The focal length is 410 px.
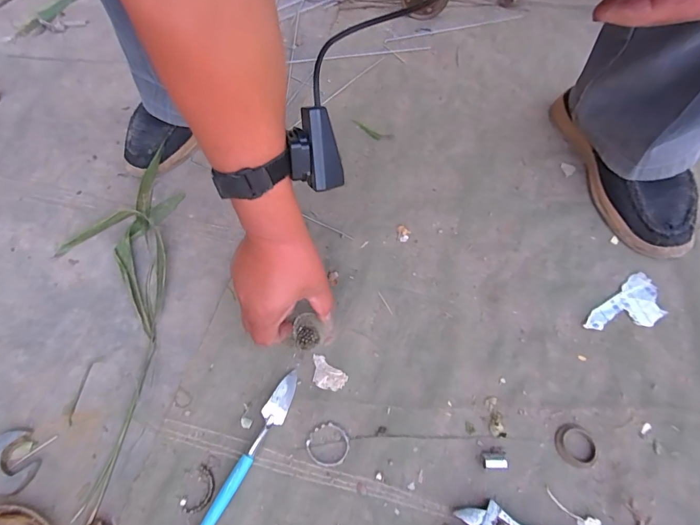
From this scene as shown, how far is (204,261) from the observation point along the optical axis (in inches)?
19.57

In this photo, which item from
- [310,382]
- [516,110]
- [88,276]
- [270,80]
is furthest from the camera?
[516,110]

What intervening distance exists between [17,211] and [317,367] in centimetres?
46.4

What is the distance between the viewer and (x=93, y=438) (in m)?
0.39

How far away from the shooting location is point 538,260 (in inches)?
19.76

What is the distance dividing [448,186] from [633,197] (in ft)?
0.68

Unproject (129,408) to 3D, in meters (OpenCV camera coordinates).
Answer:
(-0.224, 0.148, 0.406)

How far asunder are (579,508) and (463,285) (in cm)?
22.5

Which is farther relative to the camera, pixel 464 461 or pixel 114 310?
pixel 114 310

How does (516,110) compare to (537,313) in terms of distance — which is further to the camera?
(516,110)

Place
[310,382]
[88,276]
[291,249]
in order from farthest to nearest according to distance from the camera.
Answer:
[88,276] → [310,382] → [291,249]

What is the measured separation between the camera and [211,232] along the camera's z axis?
520 mm

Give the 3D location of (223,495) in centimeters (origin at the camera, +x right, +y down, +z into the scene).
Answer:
(-11.3, 20.6, 36.6)

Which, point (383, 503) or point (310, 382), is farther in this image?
point (310, 382)

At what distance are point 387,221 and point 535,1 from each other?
59.3cm

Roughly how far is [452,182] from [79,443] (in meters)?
0.53

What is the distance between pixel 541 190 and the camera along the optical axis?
55.8 cm

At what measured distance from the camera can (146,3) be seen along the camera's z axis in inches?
8.49

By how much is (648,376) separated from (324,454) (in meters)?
0.33

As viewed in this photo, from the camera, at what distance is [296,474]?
38.7 cm

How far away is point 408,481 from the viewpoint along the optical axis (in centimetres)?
38.9

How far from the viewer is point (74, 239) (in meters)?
0.50

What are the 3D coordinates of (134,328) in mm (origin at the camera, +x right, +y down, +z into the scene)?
(-246, 75, 450)
